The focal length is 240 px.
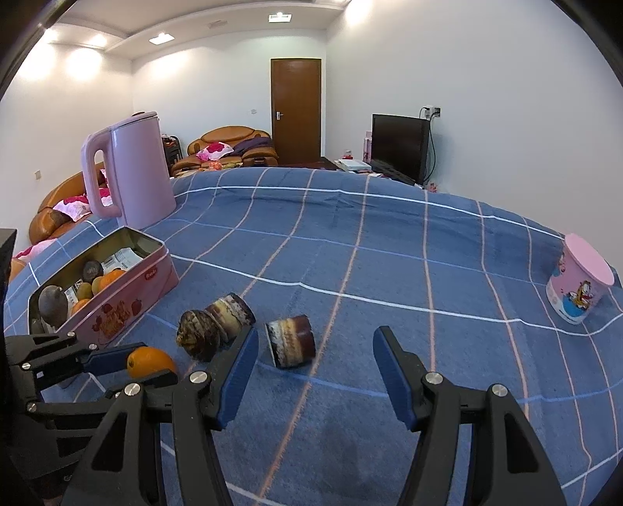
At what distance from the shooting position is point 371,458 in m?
0.106

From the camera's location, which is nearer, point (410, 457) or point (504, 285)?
point (410, 457)

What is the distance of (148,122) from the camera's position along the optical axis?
0.954ft

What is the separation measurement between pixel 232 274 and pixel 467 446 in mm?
267

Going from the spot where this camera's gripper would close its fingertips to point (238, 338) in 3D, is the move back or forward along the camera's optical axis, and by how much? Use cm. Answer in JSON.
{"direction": "back", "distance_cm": 2.7}

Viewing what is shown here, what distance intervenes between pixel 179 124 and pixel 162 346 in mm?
4484

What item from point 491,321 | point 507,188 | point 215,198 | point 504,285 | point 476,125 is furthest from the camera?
point 476,125

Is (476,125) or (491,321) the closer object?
(491,321)

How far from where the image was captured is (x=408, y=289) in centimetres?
23.1

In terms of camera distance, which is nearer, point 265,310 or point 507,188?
point 265,310

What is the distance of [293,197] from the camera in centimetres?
35.0

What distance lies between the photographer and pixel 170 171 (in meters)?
2.830

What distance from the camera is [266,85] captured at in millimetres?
3140

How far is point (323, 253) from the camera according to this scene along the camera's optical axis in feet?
0.929

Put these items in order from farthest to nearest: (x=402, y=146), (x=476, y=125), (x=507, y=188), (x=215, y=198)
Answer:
(x=402, y=146) → (x=476, y=125) → (x=507, y=188) → (x=215, y=198)

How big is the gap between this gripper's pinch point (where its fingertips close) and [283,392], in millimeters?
56

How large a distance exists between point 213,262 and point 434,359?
0.252 m

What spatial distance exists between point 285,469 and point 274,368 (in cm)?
7.6

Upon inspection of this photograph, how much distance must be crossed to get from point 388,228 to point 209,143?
3763 mm

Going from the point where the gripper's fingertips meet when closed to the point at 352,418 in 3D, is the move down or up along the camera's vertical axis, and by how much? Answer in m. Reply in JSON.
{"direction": "down", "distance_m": 0.060}

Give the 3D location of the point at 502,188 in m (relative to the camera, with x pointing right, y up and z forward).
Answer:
(0.925, 0.391, 0.861)

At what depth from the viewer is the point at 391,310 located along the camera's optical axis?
20.9 cm

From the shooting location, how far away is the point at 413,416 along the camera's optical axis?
2.38 inches

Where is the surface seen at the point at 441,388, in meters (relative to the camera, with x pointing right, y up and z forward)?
(0.043, -0.041, 0.065)

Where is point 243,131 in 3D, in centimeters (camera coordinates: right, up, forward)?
(-112.5, 218.5, 326.5)

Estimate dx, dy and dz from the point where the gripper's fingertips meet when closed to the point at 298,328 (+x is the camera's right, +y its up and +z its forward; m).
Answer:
(-0.012, -0.004, 0.026)

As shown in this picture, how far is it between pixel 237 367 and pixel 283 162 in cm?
443.9
